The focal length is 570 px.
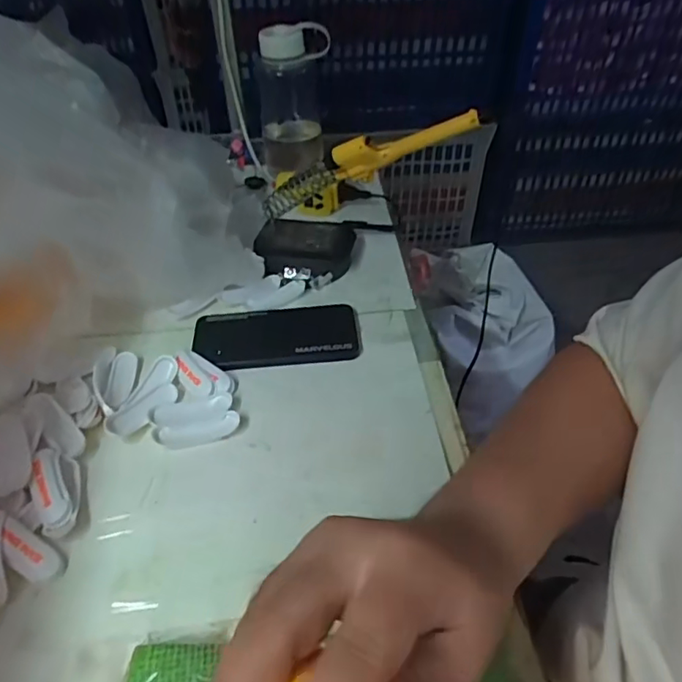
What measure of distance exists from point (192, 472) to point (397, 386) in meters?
0.191

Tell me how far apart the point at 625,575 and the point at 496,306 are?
0.682 metres

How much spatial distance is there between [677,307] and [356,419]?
263 millimetres

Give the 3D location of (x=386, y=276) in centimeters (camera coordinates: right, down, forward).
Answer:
(5.1, -7.2, 63.2)

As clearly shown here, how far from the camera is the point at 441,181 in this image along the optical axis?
1531mm

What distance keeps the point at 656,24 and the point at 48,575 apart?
1741 millimetres

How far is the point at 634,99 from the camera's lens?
5.048 feet

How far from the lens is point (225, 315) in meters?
0.578

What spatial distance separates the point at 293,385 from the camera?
1.697 feet

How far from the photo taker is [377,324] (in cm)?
57.3

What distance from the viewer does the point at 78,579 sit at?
39.0 cm

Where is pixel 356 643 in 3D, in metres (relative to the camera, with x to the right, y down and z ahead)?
(0.005, 0.094, 0.176)

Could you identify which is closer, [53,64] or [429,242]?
[53,64]

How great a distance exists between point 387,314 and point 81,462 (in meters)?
0.311

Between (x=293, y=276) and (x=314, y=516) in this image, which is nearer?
(x=314, y=516)

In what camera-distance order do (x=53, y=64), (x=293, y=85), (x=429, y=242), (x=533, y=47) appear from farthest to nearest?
(x=429, y=242) → (x=533, y=47) → (x=293, y=85) → (x=53, y=64)

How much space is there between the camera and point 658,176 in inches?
64.78

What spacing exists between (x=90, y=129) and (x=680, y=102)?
166.8 cm

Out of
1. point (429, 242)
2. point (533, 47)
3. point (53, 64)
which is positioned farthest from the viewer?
point (429, 242)

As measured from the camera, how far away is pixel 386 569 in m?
0.198

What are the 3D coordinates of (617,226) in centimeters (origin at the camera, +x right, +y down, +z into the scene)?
(84.7, -35.1, 173.9)

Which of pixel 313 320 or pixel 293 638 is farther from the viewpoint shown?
pixel 313 320

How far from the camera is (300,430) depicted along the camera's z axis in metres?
0.477
